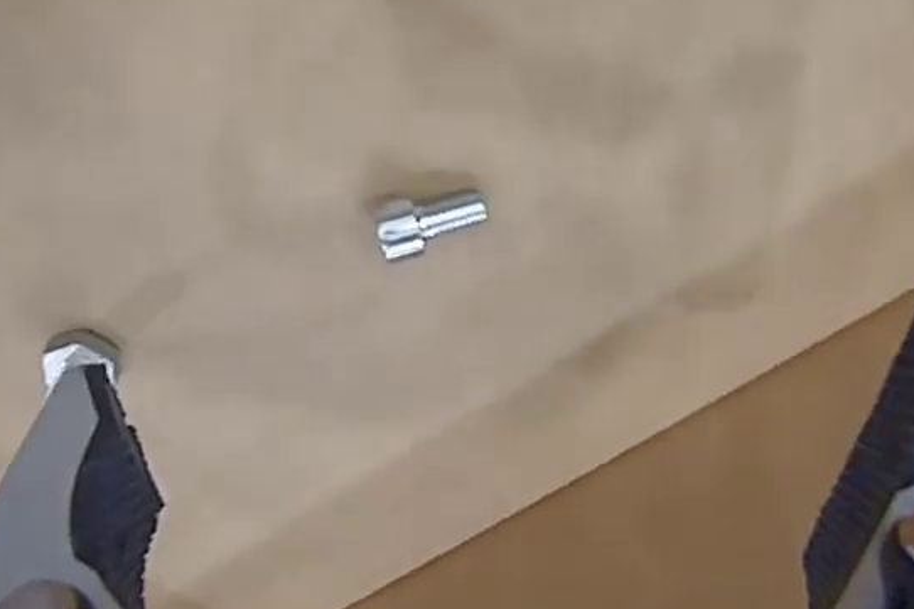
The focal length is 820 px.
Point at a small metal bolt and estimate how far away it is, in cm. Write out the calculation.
Location: (430, 223)
Opposite edges: (377, 235), (488, 213)
Apparent span = sqrt((488 - 377)^2 + (235 - 213)^2) = 113 px
Real span: about 2.2 cm
Depth = focal length * real span / apparent span = 820 * 2.2 / 113 = 16.0 cm
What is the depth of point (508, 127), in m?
0.153
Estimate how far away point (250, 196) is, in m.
0.155
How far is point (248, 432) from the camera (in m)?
0.192
